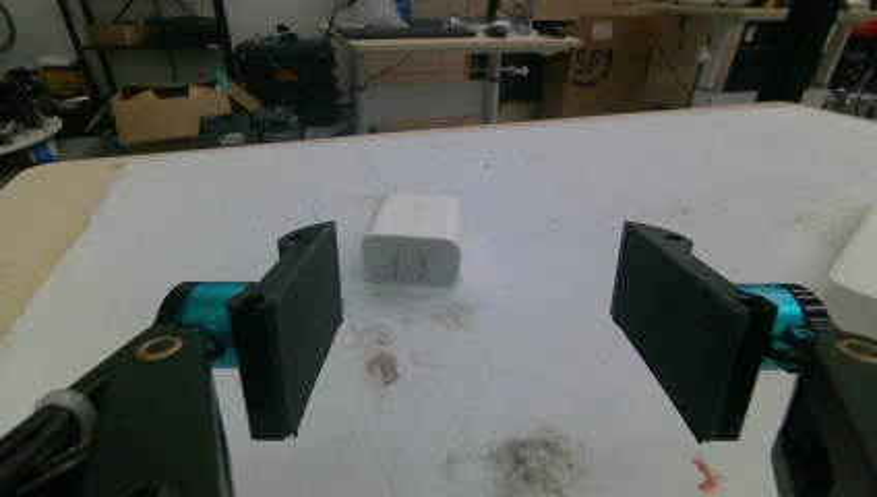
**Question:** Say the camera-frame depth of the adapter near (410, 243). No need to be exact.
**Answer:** 8 inches

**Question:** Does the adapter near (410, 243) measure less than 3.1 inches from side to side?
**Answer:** yes

